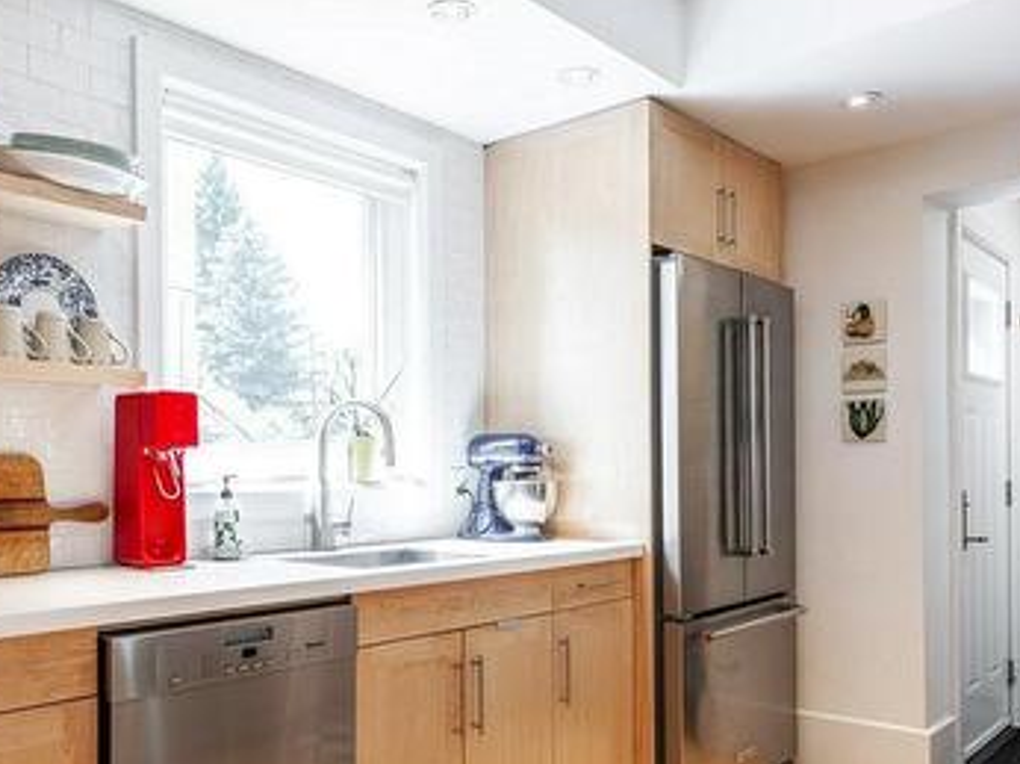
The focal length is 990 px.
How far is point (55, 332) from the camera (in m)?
2.254
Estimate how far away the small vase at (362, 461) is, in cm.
303.1
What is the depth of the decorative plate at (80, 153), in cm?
214.6
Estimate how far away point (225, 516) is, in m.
2.624
